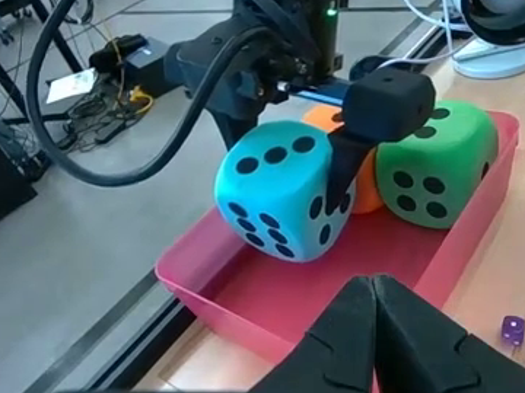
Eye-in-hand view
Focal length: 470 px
Seen from the camera, in which direction would pushing the orange die @ (369, 203) sideways first bring it nearer to the teal die @ (271, 178): left or right?

left

Which of left or right would make the claim 'the green die @ (433, 166) isn't on the gripper's ___' a lie, judging by the camera view?

right

To check whether a tray fits between them, you run a ruler from the orange die @ (369, 203) toward the teal die @ (271, 178). Which way in the picture does it point, left or right?

left

Turning the camera which way, right or left, would succeed in moving the green die @ (433, 166) toward the centre of the frame?

right

